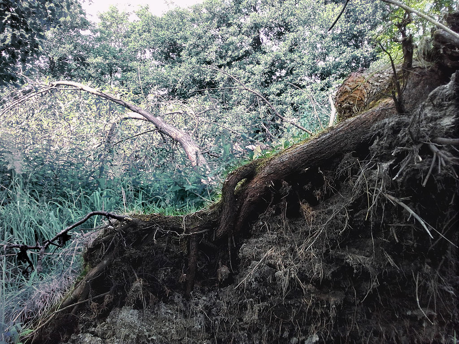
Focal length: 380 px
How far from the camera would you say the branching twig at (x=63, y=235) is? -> 7.7 ft
